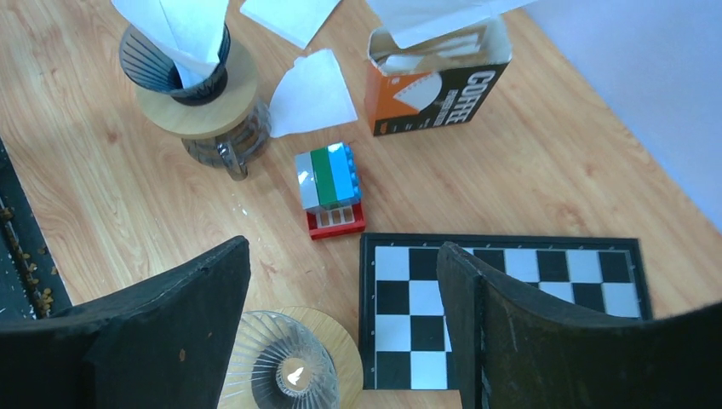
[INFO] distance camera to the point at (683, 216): 0.46 meters
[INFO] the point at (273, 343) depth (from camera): 0.26 meters
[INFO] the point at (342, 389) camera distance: 0.26 meters
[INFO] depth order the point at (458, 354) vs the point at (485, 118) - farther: the point at (485, 118)
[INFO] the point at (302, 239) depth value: 0.43 meters
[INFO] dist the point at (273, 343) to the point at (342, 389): 0.06 meters
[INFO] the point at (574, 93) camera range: 0.51 meters
